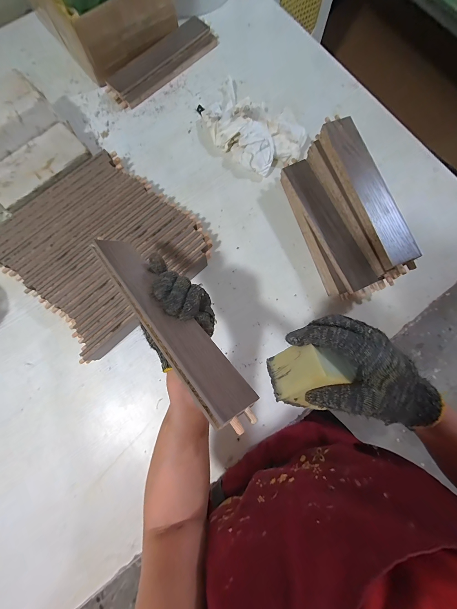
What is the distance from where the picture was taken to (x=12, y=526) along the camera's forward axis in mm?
437

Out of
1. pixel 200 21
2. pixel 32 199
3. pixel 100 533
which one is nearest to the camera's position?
pixel 100 533

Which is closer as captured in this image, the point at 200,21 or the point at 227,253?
the point at 227,253

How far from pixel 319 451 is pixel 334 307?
0.908 ft

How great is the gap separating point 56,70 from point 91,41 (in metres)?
0.164

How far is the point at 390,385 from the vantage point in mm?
233

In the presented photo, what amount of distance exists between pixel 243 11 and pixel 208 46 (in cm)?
18.0

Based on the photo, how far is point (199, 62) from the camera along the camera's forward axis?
63.6 centimetres

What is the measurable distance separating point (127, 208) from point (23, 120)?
0.844 feet

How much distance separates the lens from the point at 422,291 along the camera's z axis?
1.763 ft

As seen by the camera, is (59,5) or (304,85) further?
(304,85)

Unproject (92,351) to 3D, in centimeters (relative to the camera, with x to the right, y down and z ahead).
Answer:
(-24.4, 8.3, 44.5)

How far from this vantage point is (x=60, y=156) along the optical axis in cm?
50.7

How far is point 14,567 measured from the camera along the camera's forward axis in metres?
0.426

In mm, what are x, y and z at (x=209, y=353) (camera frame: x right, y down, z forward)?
(-20, 52, 265)

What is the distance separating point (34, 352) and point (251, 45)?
90.8cm

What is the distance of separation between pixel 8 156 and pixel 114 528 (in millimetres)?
745

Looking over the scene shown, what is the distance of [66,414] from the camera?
0.474 m

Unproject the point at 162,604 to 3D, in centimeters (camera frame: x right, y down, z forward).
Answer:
(-5.4, 24.6, 20.4)

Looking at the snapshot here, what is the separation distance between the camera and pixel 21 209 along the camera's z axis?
490 millimetres

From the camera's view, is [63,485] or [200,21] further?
[200,21]

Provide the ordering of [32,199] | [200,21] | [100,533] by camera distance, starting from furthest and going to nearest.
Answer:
1. [200,21]
2. [32,199]
3. [100,533]

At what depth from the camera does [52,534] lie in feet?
1.430
